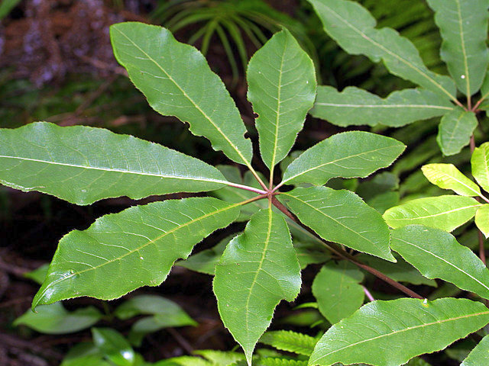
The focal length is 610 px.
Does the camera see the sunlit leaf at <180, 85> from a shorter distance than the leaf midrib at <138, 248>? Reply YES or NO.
NO
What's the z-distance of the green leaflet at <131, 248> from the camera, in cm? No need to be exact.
28
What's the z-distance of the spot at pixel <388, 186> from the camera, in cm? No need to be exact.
42
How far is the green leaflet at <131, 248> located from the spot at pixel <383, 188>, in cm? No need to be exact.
21
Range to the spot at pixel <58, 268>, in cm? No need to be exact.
27
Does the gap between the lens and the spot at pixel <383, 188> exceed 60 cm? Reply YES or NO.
NO
